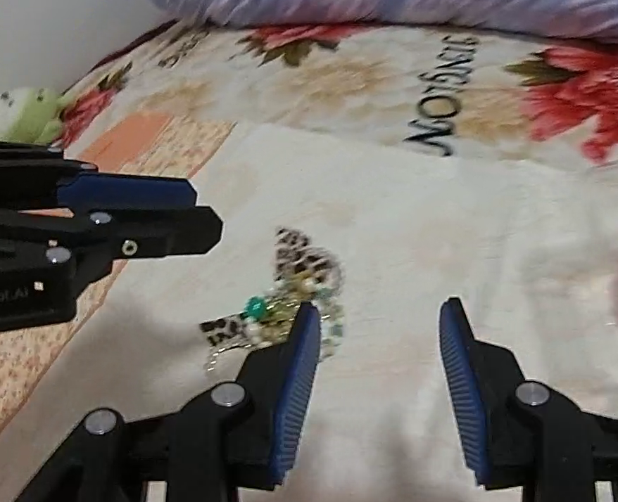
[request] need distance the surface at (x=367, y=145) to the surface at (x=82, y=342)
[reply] 0.294 m
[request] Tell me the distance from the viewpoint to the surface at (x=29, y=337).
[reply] 0.325 m
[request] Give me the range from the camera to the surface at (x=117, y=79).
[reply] 0.673 m
